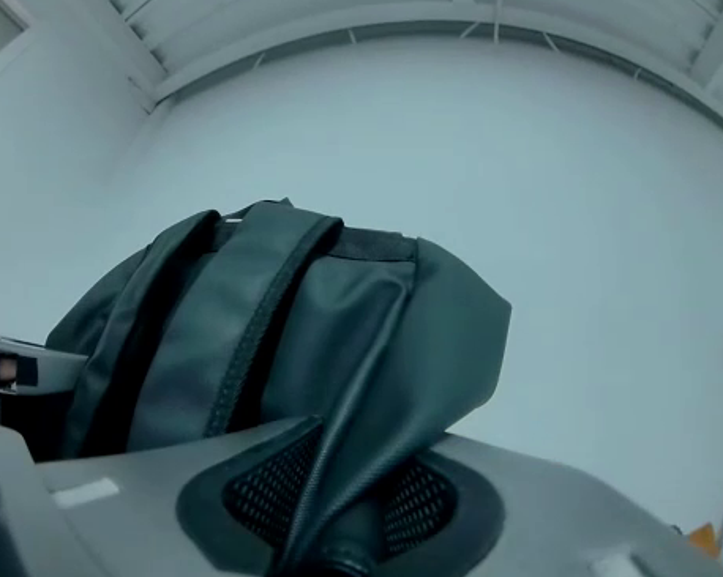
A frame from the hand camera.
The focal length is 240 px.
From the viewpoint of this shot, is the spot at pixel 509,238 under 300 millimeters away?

No

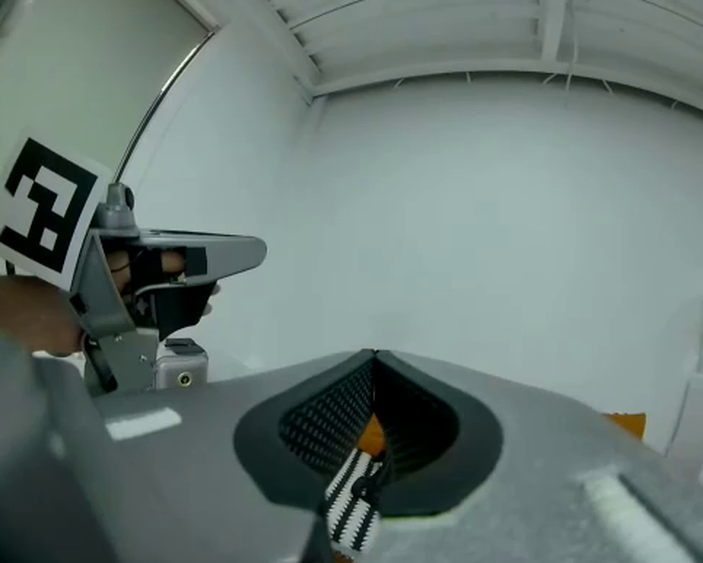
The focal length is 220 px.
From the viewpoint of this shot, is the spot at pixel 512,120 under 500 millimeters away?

No

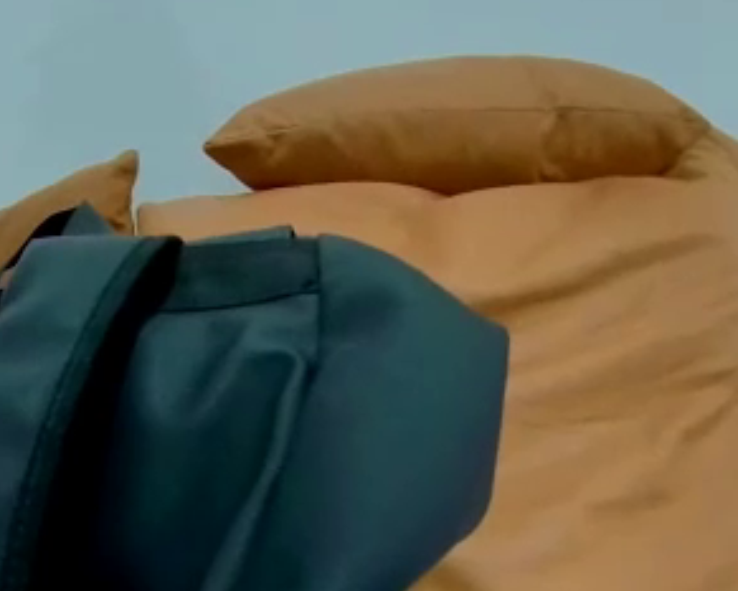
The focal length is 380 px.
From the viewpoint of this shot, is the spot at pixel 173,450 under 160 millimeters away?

Yes

